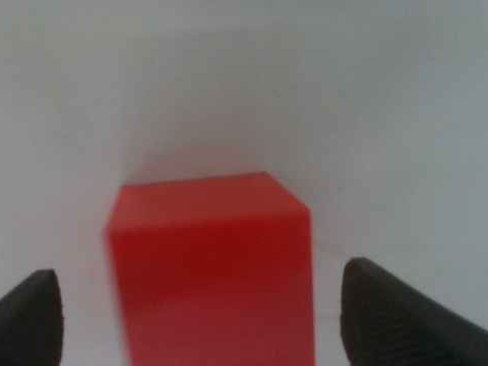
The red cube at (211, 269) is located 0.9 cm from the end effector's fingertips.
